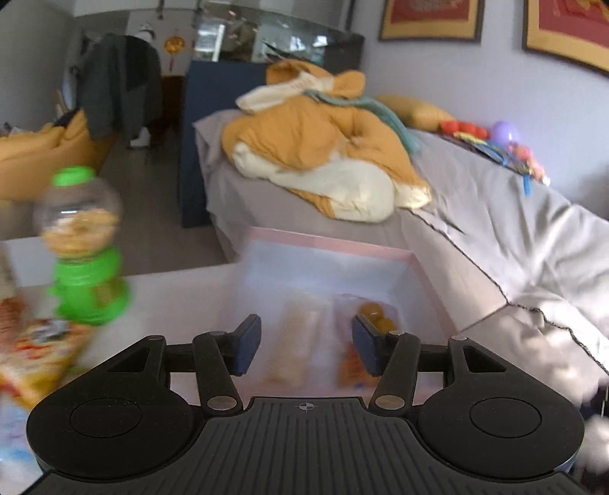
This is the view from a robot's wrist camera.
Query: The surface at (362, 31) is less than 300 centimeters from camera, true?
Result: yes
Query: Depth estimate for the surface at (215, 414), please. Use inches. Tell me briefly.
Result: In camera coordinates, the surface at (215, 414) has a depth of 2 inches.
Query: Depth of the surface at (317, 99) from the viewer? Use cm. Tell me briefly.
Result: The estimated depth of the surface at (317, 99) from the camera is 92 centimeters.
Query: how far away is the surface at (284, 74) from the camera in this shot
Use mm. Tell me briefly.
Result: The camera sees the surface at (284, 74) at a depth of 1174 millimeters.
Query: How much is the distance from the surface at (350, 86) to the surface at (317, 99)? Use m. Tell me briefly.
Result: From the surface at (350, 86) to the surface at (317, 99) it is 0.20 meters.
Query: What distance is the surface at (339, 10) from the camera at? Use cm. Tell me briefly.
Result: From the viewpoint of this photo, the surface at (339, 10) is 150 centimeters away.
